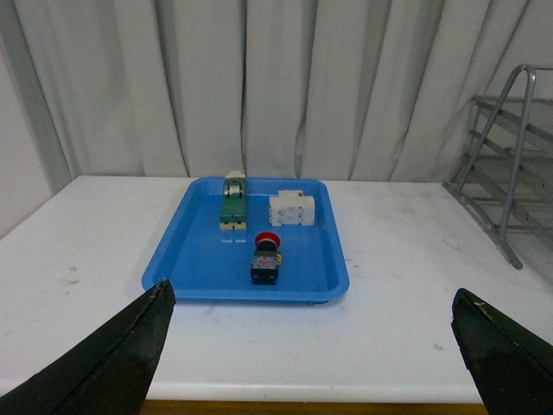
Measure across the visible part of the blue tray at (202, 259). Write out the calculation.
Real size: about 26.1 cm
Edge pixels: (163, 236), (340, 241)
Apparent size = sqrt((340 - 163)^2 + (241 - 236)^2) = 177 px
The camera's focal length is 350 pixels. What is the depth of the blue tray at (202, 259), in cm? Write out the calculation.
Depth = focal length * real size / apparent size = 350 * 26.1 / 177 = 51.6 cm
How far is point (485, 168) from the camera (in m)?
0.646
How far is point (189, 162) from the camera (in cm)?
71.1
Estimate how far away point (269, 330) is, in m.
0.407
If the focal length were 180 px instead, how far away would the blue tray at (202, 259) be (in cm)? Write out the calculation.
Depth = focal length * real size / apparent size = 180 * 26.1 / 177 = 26.5 cm
